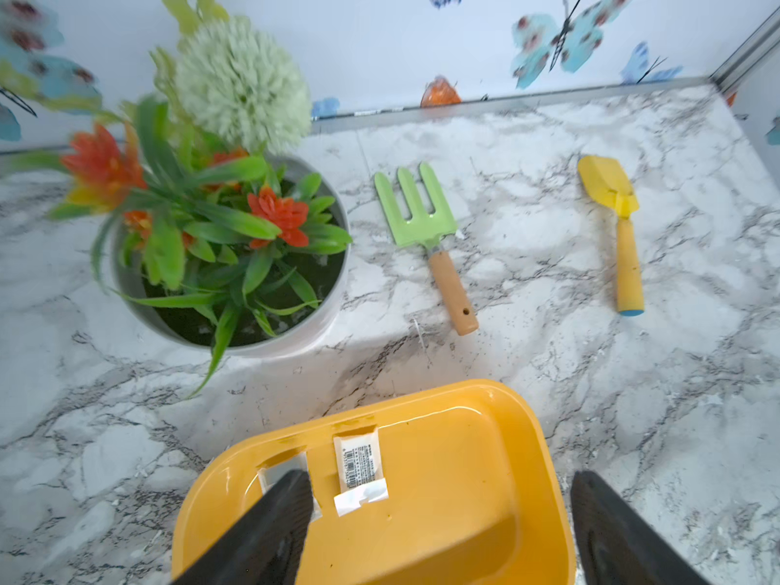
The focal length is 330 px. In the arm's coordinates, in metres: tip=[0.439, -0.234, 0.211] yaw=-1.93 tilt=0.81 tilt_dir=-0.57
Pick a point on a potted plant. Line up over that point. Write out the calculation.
Potted plant: pixel (226, 224)
Going straight down, the gripper lands at: (388, 438)
Gap right in the picture ≈ -0.081 m
Gap up in the picture ≈ 0.088 m
Picture right, in the arm's axes = (cos(yaw), sin(yaw)) = (cos(-1.93), sin(-1.93)) = (-0.352, -0.936)
Picture up, in the arm's axes = (-sin(yaw), cos(yaw)) = (0.936, -0.352)
Move = gap right * picture right + gap up * picture up = -0.081 * (-0.352, -0.936) + 0.088 * (0.936, -0.352) = (0.111, 0.045) m
Target = tip + move = (0.439, -0.234) + (0.111, 0.045) = (0.550, -0.189) m
Length of the move = sqrt(0.111^2 + 0.045^2) = 0.120 m
Already lined up (within 0.02 m)? 0.120 >= 0.02, so no
